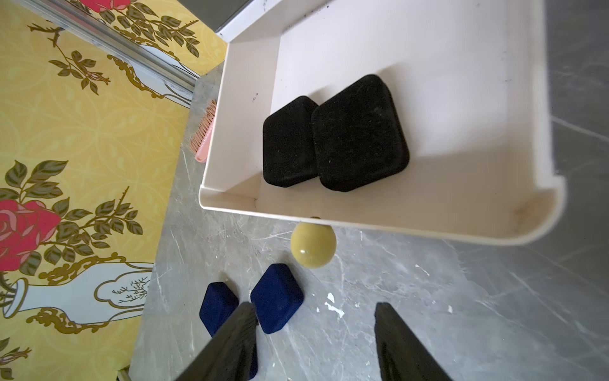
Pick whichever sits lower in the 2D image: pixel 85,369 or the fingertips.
pixel 85,369
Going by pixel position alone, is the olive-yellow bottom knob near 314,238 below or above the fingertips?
above
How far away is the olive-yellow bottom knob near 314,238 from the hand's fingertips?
0.045m
